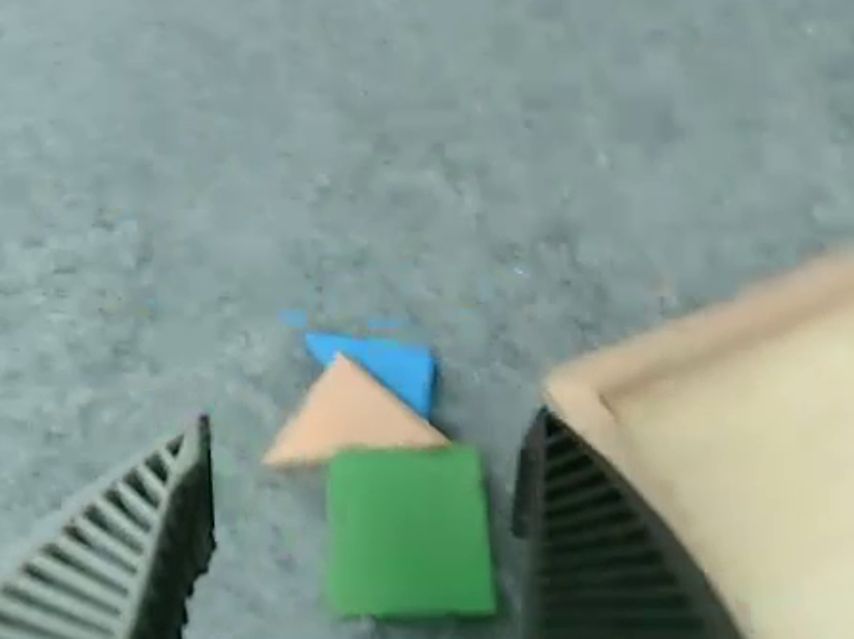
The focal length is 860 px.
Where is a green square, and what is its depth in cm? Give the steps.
Location: (406, 507)
Edge pixels: (409, 451), (412, 615)
Span in pixels = √((412 − 409)² + (615 − 451)²) = 164 px
True span ≈ 3.2 cm
Distance from the camera = focal length × true span ÷ span in pixels = 860 × 3.2 ÷ 164 = 16.8 cm
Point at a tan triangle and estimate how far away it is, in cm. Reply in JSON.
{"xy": [347, 410], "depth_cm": 18.8}
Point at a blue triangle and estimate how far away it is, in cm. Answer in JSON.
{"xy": [397, 364], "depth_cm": 19.9}
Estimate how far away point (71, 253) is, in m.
0.242
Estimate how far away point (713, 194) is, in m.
0.213
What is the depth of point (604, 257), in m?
0.211
